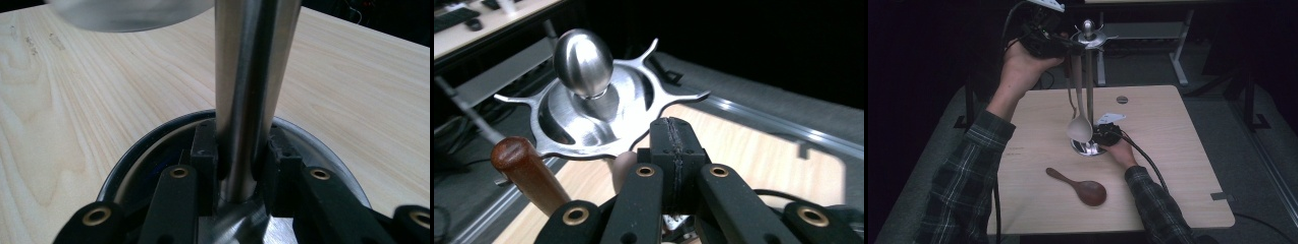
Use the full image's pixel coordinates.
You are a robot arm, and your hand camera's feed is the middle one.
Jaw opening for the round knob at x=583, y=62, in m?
0.034 m
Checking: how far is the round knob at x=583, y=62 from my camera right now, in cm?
10.9 cm
